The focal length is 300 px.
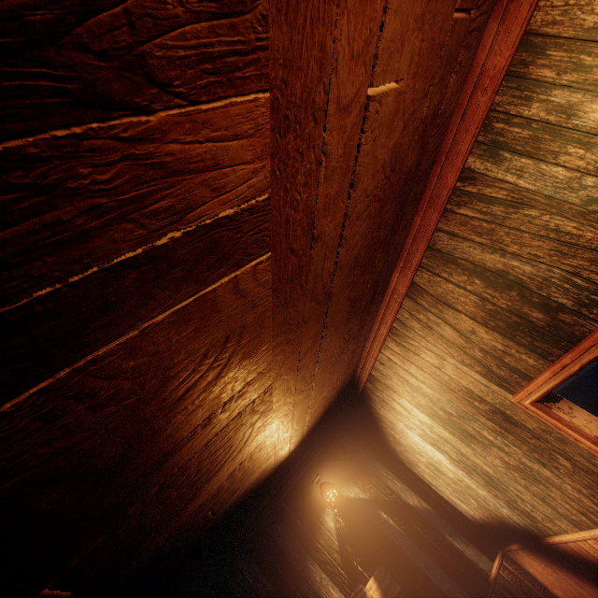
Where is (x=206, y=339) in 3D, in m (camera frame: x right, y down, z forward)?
(-0.43, 0.19, 1.37)

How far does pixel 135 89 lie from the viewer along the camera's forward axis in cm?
68

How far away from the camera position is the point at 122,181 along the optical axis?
76cm

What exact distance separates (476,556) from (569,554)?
52.2 inches

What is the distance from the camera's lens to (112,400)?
114cm

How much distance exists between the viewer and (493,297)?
2738mm

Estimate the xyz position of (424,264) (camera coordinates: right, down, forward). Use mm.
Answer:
(1284, -348, 3055)

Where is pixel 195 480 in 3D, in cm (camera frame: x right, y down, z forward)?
(-75, 132, 218)

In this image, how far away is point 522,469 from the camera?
3555 mm

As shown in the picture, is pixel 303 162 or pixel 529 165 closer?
pixel 303 162

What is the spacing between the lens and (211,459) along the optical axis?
219 cm

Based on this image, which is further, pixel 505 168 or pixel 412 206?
pixel 412 206

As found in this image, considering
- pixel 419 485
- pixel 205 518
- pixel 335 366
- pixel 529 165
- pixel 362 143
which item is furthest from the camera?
pixel 419 485

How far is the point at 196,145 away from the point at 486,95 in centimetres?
212

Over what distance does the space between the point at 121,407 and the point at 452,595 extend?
222 inches

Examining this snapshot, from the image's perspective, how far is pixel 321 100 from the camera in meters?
1.13

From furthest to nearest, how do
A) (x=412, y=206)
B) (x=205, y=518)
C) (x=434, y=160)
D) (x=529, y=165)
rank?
(x=205, y=518) > (x=412, y=206) > (x=434, y=160) > (x=529, y=165)

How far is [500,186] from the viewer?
227cm

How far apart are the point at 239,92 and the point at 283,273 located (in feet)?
2.78

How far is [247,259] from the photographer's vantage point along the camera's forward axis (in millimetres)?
1291

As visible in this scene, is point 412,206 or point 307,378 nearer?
point 412,206

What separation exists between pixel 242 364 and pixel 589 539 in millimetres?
4563

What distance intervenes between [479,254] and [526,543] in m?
4.39
